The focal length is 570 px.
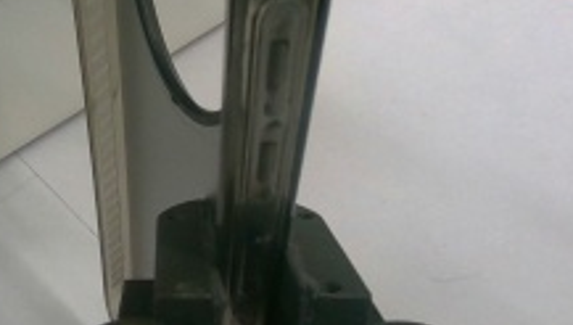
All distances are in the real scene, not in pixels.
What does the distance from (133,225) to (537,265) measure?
18.5 cm

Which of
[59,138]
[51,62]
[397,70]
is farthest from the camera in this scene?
[397,70]

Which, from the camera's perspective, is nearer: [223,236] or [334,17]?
[223,236]

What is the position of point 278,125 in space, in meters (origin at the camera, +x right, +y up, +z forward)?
(-0.001, 0.005, 0.075)

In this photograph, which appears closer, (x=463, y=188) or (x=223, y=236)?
(x=223, y=236)

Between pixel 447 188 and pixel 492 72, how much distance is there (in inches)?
3.39

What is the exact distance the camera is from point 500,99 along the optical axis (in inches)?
12.80

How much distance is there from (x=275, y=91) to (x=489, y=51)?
0.992ft

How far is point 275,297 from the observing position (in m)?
0.090

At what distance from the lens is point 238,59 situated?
7.0 cm

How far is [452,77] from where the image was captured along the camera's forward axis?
13.20 inches

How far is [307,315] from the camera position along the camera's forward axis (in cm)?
7.7

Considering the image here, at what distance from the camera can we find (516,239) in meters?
0.269

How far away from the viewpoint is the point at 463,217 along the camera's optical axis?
275mm

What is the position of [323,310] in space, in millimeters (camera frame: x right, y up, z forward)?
(5, -20, 77)

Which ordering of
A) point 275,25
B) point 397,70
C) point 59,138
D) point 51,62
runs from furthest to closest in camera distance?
point 397,70, point 59,138, point 51,62, point 275,25

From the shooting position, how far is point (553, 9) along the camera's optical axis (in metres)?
0.373

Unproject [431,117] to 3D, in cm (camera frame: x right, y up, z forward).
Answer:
(7.2, 2.2, 31.6)

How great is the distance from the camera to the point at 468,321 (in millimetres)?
242

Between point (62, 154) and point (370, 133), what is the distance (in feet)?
0.535

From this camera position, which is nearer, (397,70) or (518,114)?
(518,114)

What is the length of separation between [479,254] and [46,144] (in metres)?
0.223

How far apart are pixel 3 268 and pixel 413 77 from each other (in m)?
0.237
